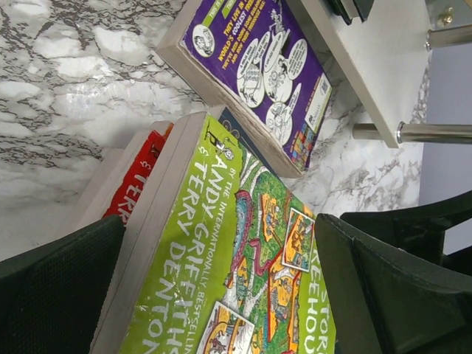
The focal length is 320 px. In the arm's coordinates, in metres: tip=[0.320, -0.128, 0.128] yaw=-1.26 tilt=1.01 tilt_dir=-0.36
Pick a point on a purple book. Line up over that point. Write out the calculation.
Purple book: at (245, 40)
Spot straight below the gripper: (208, 218)
Gap right in the picture ≈ 0.112 m
Gap up in the picture ≈ 0.119 m
Picture right, in the arm's axes = (cos(yaw), sin(yaw)) = (cos(-1.26), sin(-1.26)) = (0.306, -0.952)
Picture up, in the arm's axes = (-sin(yaw), cos(yaw)) = (0.952, 0.306)
Move = gap right × picture right + gap up × picture up = 0.112 × (0.306, -0.952) + 0.119 × (0.952, 0.306) = (0.148, -0.070) m
Target = tip + move = (0.320, -0.128) + (0.148, -0.070) = (0.468, -0.198) m
Distance to move = √(0.148² + (-0.070)²) = 0.164 m
Already lined up (within 0.02 m)? 0.164 ≥ 0.02, so no
